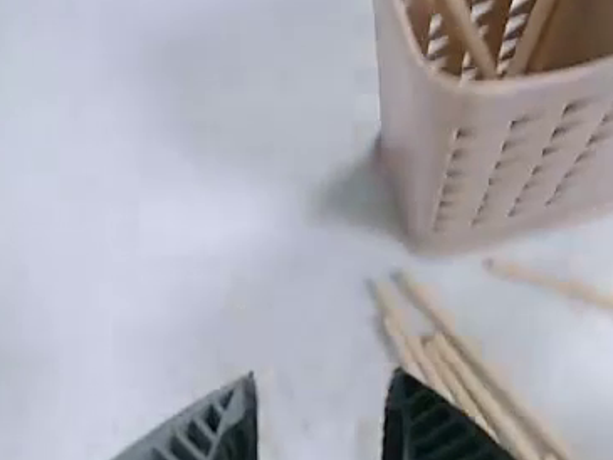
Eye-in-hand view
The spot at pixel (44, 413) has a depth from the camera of 31.2 cm.
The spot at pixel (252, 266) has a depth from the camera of 32.1 cm.
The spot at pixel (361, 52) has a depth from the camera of 34.7 cm.
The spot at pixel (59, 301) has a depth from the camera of 32.3 cm.
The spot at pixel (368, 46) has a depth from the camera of 34.7 cm.
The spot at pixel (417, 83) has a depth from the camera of 20.1 cm.
